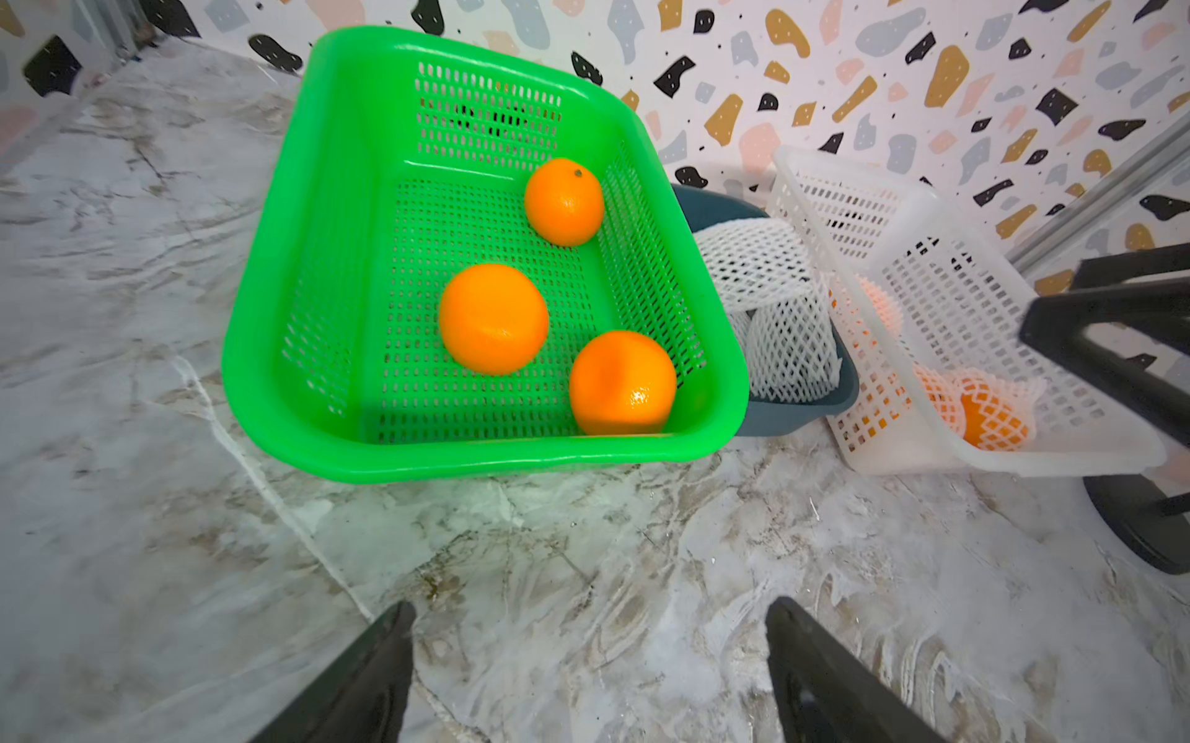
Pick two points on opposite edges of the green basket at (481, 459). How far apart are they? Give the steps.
True size ≈ 26.9 cm
Edges: (259, 224), (743, 355)
Apparent size = sqrt((743 - 259)^2 + (355 - 224)^2) = 501 px
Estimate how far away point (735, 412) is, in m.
0.234
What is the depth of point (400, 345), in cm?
29.9
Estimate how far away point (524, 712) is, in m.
0.217
